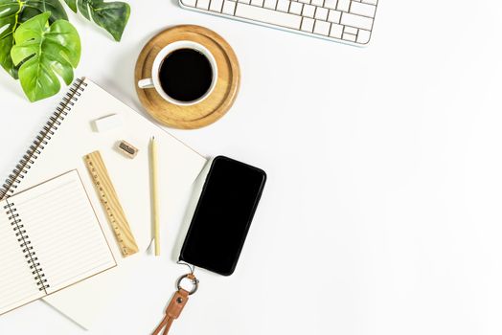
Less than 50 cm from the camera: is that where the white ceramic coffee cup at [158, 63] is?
no
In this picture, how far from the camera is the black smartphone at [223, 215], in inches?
That's 40.8 in.
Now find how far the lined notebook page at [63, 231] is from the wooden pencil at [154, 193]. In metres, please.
Roughly 0.134 m.
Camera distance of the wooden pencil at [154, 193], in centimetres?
The wooden pencil at [154, 193] sits about 103.1 cm away.
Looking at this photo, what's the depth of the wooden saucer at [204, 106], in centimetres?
Around 101.2 cm.
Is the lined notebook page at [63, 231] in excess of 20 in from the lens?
yes
